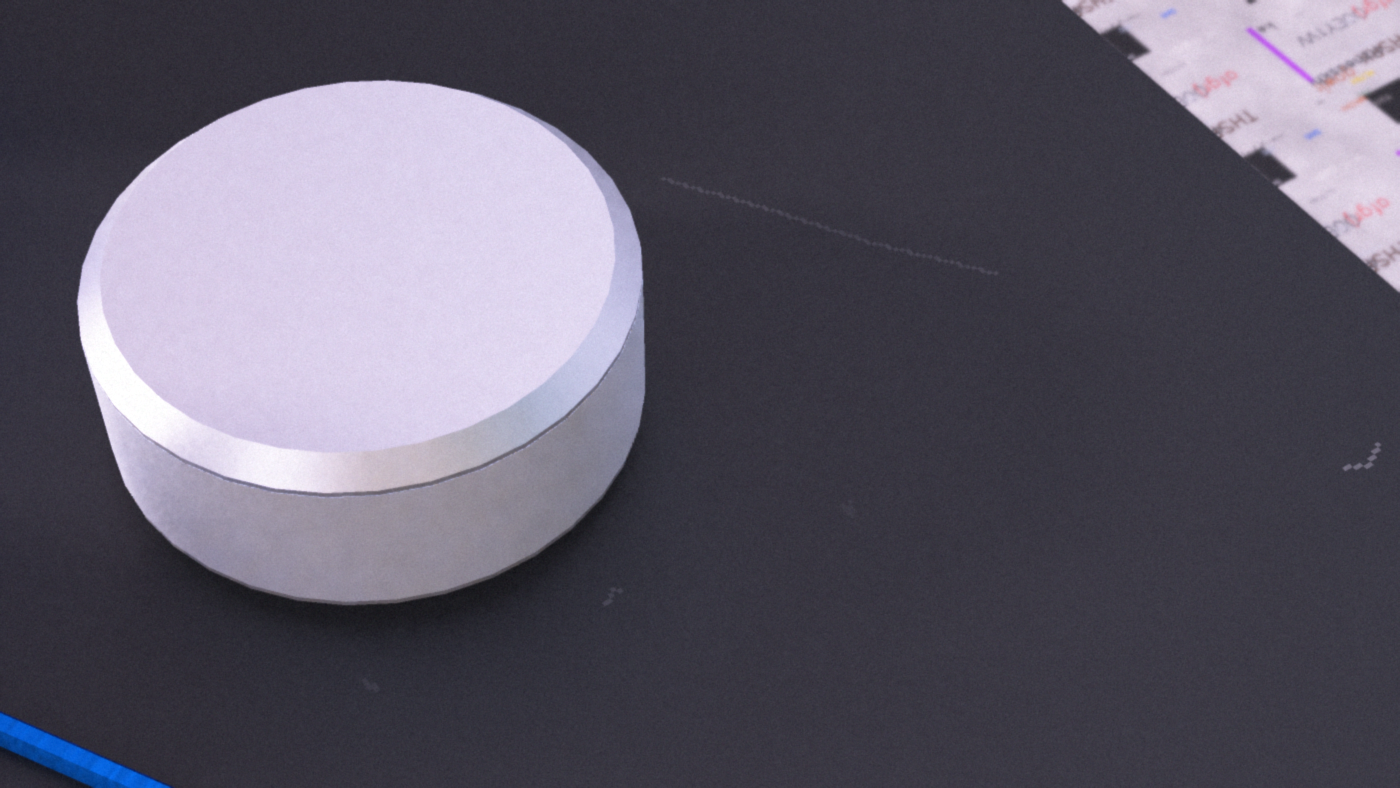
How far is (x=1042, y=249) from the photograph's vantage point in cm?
41.0

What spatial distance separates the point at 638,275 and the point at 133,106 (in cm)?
12.1

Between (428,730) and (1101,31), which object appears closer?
(428,730)

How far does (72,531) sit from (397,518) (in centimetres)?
6.1

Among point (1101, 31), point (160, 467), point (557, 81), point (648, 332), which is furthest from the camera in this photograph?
point (1101, 31)

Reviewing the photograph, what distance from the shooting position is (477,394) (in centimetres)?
34.3

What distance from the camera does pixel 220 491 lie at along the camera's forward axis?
1.121ft

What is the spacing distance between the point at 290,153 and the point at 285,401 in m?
0.051

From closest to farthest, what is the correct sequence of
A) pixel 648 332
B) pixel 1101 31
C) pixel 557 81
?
pixel 648 332 < pixel 557 81 < pixel 1101 31

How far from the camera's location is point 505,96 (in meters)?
0.435

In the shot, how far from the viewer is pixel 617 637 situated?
1.175 feet

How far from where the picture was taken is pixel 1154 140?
16.85 inches

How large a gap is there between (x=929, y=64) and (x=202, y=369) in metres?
0.159

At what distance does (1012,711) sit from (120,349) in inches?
5.51

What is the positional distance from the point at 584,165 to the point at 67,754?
11.7 cm

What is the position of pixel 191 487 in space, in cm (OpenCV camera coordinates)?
(-7.3, 1.3, 34.5)

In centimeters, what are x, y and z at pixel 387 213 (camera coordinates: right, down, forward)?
(-4.8, -2.8, 36.6)

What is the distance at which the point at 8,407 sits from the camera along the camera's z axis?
0.387 meters

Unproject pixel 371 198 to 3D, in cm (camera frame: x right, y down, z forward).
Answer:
(-5.0, -3.0, 36.8)

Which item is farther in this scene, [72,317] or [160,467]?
[72,317]

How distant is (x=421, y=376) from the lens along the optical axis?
0.345 meters

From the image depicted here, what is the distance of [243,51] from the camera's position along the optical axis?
1.452ft
